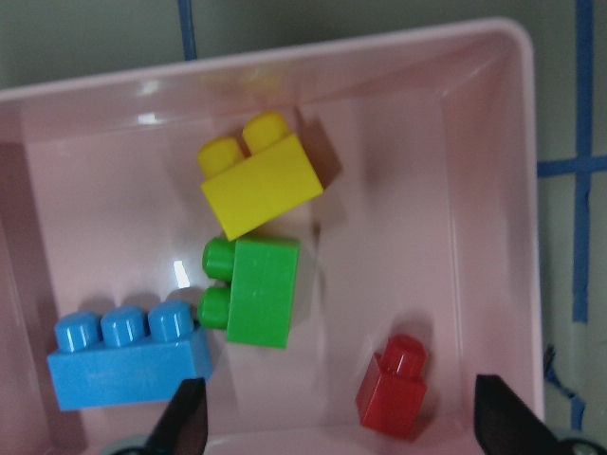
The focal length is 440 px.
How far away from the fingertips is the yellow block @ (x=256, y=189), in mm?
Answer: 127 millimeters
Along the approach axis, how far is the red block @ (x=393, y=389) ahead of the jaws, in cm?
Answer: 10.6 centimeters
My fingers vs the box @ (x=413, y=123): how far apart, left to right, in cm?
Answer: Right by 5.4 centimeters
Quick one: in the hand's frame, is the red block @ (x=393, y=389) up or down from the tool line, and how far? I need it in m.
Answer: Down by 0.052 meters
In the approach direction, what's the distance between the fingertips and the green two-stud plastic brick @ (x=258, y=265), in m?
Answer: 0.100 meters
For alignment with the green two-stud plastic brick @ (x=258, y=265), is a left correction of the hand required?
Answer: Yep
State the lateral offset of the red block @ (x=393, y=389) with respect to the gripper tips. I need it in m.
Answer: Right by 0.041 meters
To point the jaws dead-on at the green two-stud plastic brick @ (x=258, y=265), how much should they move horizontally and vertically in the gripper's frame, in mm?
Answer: Left by 40 millimeters, then up by 26 millimeters
